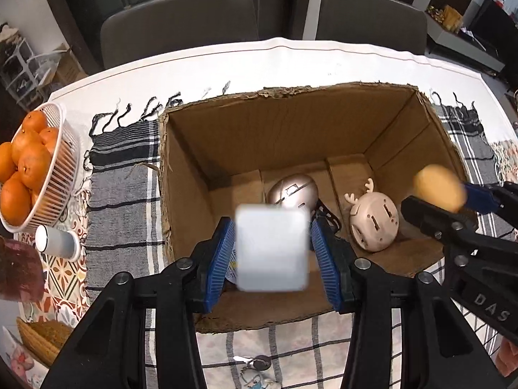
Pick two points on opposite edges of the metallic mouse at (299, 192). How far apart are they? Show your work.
Actual span ≈ 5.4 cm
Edge pixels: (274, 185), (318, 198)
Apparent span = √((318 - 274)² + (198 - 185)²) = 46 px
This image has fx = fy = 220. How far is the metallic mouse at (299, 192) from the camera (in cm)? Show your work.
Distance from the camera = focal length × actual span / apparent span = 220 × 5.4 / 46 = 25.8 cm
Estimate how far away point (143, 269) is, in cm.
22.3
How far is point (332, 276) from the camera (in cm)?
7.8
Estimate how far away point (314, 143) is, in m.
0.24
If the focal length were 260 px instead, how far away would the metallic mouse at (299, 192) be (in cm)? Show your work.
Distance from the camera = focal length × actual span / apparent span = 260 × 5.4 / 46 = 30.5 cm
